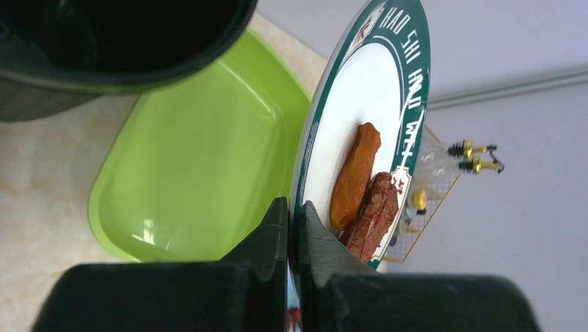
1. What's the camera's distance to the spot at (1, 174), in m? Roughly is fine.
0.31
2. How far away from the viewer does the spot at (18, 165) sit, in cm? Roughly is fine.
32
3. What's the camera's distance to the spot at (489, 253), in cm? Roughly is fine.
78
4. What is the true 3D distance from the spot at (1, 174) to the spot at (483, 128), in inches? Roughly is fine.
38
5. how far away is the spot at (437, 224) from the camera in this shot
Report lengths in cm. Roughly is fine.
87
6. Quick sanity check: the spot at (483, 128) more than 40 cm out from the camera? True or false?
True
